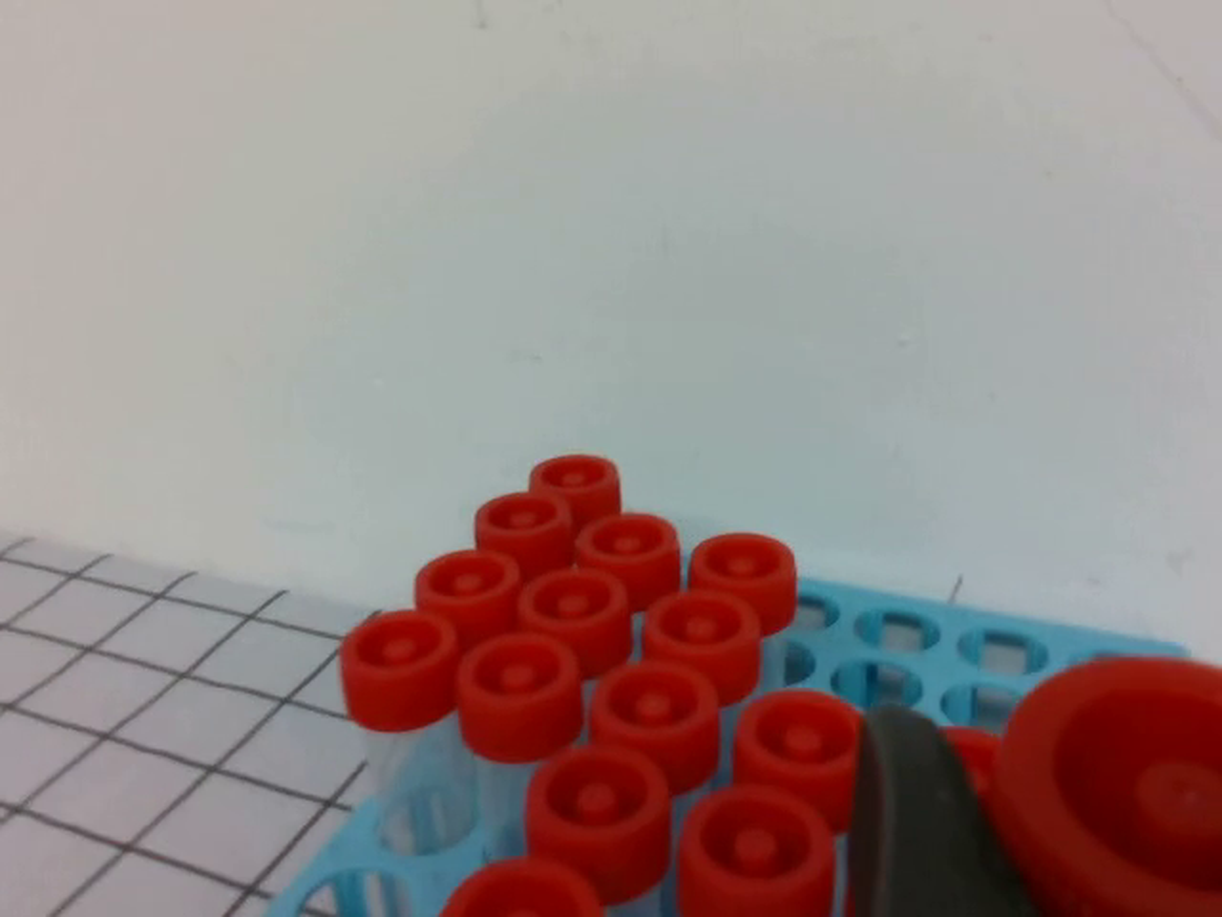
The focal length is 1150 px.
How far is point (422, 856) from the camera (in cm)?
28.1
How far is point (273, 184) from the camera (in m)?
0.410
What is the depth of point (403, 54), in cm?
37.0
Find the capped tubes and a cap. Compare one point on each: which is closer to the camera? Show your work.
Capped tubes: at (631, 707), depth ≈ 25.2 cm
Cap: at (1127, 784), depth ≈ 11.3 cm
Compare the depths: 11.3 < 25.2
Closer: cap
